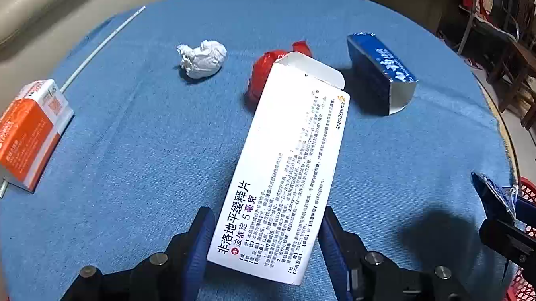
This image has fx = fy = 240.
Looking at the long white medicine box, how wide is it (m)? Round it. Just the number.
0.04
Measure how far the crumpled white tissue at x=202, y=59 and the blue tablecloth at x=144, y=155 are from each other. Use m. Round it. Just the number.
0.13
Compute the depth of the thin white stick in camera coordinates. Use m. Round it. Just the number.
0.40
